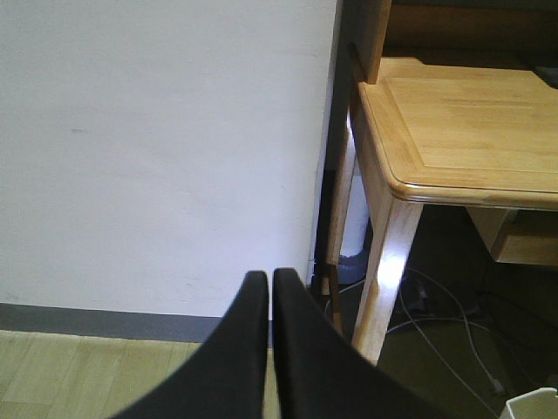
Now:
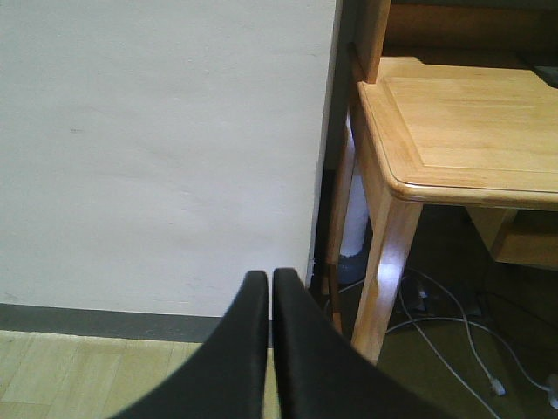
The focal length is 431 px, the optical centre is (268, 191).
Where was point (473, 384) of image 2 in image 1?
[473, 384]
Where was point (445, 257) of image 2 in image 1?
[446, 258]
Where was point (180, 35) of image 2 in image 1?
[180, 35]
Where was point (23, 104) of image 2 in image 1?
[23, 104]
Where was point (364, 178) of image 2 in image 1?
[365, 178]
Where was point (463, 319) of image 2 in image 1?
[463, 319]
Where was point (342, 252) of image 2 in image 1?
[342, 253]
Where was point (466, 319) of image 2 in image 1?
[467, 319]
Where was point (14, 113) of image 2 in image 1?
[15, 113]
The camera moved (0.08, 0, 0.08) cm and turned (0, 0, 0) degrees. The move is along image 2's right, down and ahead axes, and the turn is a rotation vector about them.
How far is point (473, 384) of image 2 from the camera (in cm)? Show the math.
In image 1: (473, 384)
Lens distortion: small
With the camera's turn undone = (473, 384) rotated by (0, 0, 0) degrees = (473, 384)
Shift in x = 473 − 473 = 0 px, too small to triangulate
Depth by eye ≈ 109.5 cm
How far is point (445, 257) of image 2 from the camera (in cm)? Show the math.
In image 1: (446, 258)
Lens distortion: small
With the camera's turn undone = (446, 258) rotated by (0, 0, 0) degrees = (446, 258)
Shift in x = 446 − 445 = 1 px, too small to triangulate
Depth by eye ≈ 145.4 cm
